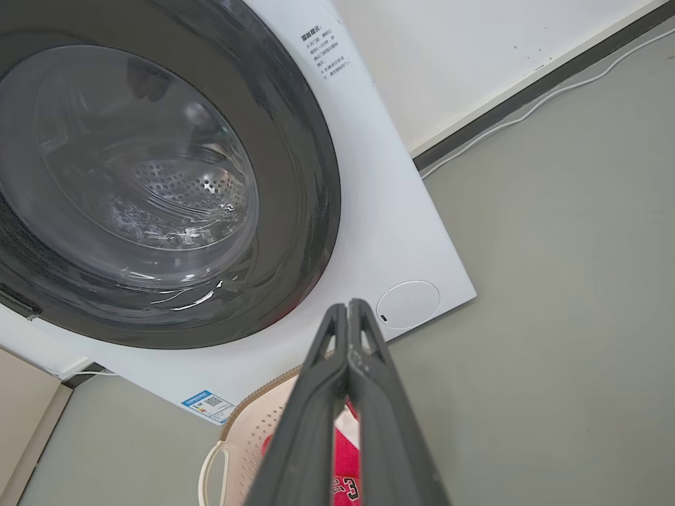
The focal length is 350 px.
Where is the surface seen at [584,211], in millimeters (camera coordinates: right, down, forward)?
(435, -73, 587)

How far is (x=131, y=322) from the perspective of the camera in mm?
486

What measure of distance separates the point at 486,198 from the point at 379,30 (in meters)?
0.444

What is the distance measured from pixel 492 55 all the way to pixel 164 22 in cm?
80.1

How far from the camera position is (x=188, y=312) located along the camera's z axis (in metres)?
0.485

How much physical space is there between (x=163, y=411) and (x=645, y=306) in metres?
1.066

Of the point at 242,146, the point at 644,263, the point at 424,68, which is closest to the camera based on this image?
the point at 242,146

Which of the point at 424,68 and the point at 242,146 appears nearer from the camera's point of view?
the point at 242,146

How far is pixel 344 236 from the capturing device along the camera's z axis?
1.537 ft

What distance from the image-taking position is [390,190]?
437 mm

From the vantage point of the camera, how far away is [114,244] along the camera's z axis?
1.522ft

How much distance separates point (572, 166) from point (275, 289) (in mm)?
635

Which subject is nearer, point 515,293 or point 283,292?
point 283,292

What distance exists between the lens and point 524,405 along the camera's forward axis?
1.471ft

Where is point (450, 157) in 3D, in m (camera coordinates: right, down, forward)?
(0.309, -0.262, 0.932)

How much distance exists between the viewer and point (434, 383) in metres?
0.540

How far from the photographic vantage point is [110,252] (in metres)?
0.466

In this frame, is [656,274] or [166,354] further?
[166,354]

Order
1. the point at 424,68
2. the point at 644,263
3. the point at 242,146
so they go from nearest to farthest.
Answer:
the point at 242,146, the point at 644,263, the point at 424,68

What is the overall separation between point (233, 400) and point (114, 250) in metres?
0.368

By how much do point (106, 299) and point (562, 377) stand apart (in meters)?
0.628

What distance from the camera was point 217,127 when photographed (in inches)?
15.14

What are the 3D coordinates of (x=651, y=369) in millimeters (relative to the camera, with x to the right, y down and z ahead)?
(377, 140, 391)
